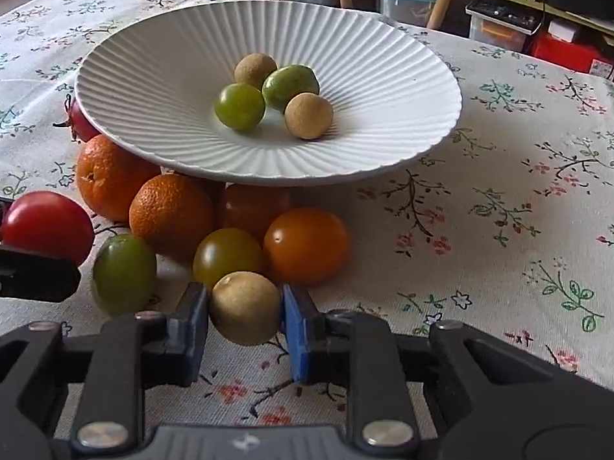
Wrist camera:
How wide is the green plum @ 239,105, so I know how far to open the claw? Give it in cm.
2.7 centimeters
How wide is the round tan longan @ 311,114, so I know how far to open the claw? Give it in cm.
2.5 centimeters
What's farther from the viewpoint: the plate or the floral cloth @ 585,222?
The plate
